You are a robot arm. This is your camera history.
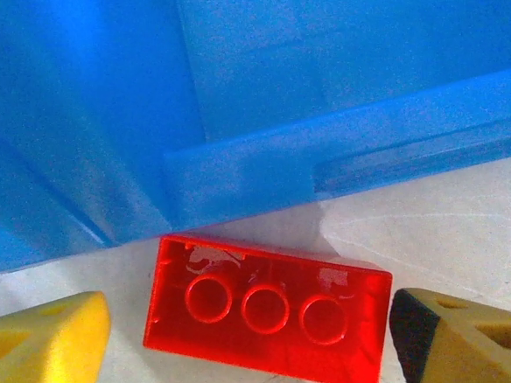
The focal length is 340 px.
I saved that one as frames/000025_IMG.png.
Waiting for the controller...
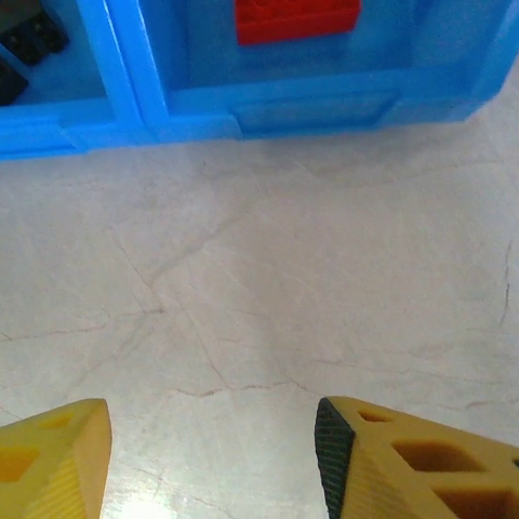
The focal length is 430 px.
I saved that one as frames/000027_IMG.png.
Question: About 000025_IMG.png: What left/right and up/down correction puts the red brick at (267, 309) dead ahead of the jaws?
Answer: Translate 5 millimetres to the right and 2 millimetres down.

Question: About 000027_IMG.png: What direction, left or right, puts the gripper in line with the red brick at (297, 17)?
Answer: It's right for the red brick at (297, 17).

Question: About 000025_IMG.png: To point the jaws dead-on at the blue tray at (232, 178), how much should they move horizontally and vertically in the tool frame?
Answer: That's 4 millimetres to the left and 45 millimetres up.

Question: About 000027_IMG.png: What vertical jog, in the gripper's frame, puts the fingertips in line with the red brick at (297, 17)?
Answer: Around 89 millimetres up, I think.

